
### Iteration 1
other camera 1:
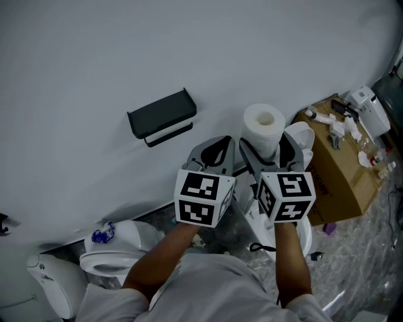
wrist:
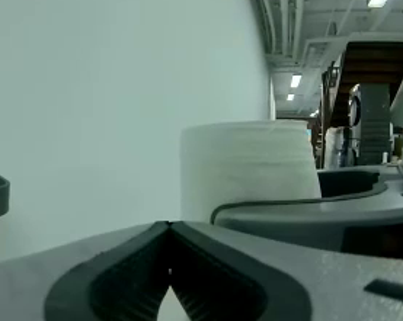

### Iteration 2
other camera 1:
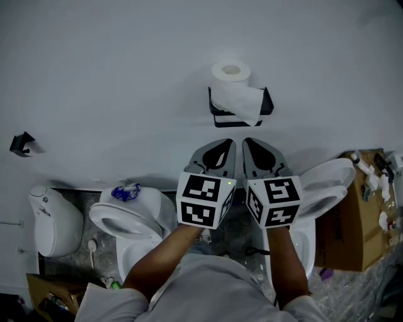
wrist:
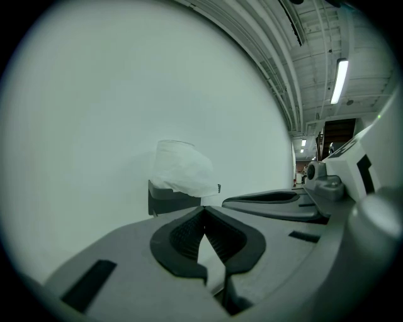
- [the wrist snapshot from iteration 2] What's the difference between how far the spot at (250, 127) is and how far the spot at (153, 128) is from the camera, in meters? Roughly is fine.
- 0.36 m.
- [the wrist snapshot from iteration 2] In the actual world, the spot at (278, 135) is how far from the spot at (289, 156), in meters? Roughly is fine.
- 1.55 m.
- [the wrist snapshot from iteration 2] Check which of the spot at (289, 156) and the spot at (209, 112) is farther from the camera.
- The spot at (289, 156).
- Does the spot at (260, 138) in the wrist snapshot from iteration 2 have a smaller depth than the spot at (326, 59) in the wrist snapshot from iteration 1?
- Yes.
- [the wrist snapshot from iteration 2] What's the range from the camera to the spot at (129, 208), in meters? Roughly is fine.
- 0.19 m.
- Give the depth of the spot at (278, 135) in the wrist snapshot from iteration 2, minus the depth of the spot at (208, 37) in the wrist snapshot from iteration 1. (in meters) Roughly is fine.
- 0.50 m.
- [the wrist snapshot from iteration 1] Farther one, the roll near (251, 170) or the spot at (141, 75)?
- The spot at (141, 75).
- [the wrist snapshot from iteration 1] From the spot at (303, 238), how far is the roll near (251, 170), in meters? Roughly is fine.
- 0.04 m.
